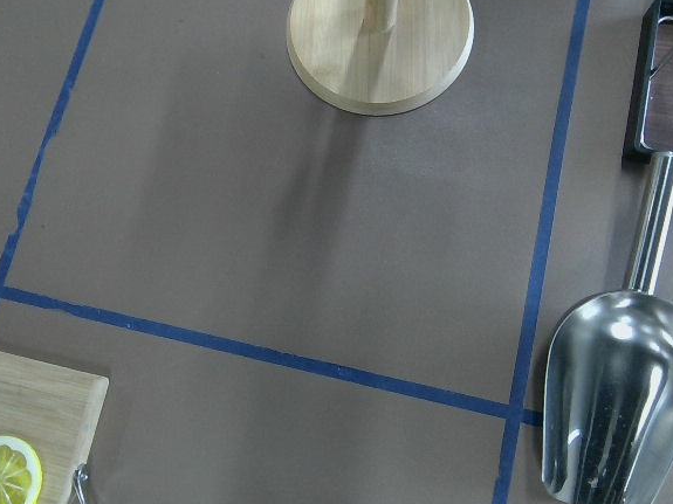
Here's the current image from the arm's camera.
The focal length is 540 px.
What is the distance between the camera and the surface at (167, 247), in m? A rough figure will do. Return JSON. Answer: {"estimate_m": 0.42}
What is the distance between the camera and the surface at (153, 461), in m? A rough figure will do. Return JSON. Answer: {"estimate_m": 0.39}
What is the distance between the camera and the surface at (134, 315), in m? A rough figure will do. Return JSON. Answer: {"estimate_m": 0.41}
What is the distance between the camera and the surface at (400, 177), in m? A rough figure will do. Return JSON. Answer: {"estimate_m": 0.42}
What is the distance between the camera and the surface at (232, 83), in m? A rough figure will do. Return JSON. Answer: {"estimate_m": 0.44}
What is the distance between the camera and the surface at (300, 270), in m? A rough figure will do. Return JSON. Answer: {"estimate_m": 0.41}
